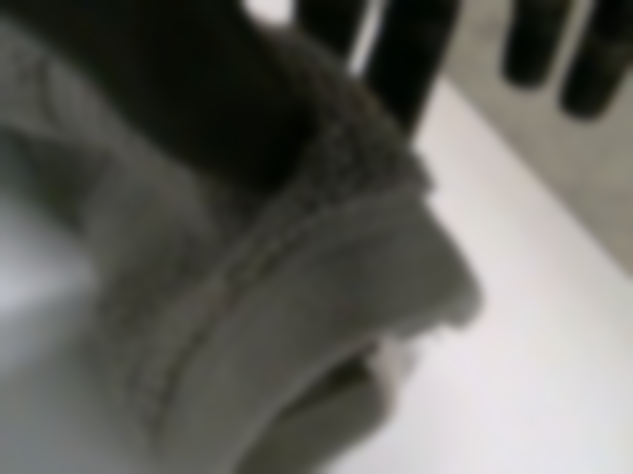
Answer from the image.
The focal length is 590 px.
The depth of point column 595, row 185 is 60.7 centimetres.
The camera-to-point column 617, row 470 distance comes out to 31.1 centimetres.
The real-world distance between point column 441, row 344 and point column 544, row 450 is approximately 7.2 centimetres.
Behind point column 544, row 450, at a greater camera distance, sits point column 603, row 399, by 7.9 centimetres.
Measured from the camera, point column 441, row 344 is 27.9 centimetres away.
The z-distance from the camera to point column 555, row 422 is 29.9 centimetres.
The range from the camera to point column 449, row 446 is 23.6 centimetres.
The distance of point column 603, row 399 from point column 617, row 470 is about 5.3 centimetres.
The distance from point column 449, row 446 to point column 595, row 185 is 46.4 centimetres.
